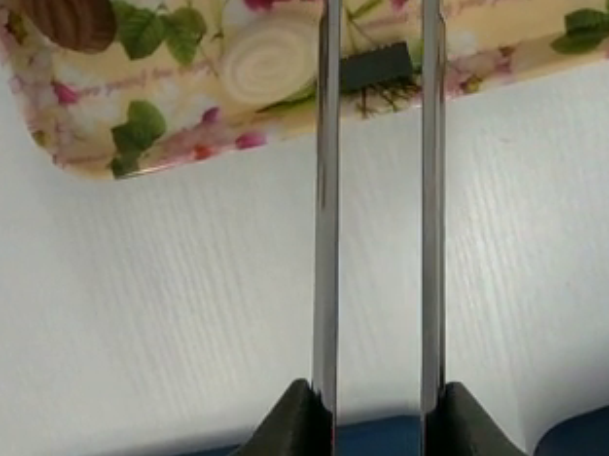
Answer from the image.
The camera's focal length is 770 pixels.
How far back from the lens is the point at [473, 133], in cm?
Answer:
26.9 cm
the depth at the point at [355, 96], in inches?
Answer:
10.3 in
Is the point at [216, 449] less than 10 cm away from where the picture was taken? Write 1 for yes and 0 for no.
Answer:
0
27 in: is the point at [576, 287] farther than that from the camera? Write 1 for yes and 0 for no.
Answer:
0
